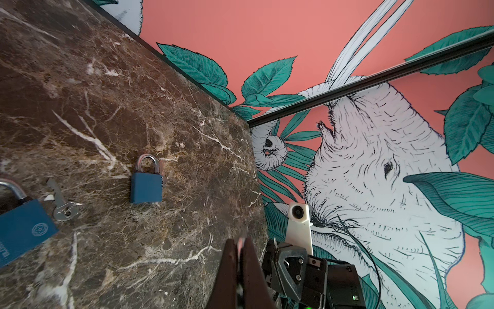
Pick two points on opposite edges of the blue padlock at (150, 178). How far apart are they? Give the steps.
True size: about 4.4 cm
Edges: (131, 178), (162, 179)
Apparent size = sqrt((162 - 131)^2 + (179 - 178)^2) = 31 px
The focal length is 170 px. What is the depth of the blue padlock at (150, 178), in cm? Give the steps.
Depth = focal length * true size / apparent size = 170 * 4.4 / 31 = 24.1 cm
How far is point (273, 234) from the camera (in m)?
0.768
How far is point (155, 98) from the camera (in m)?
0.325
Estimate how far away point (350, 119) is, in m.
0.707
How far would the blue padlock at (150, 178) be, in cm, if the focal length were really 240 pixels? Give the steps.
Depth = focal length * true size / apparent size = 240 * 4.4 / 31 = 34.1 cm
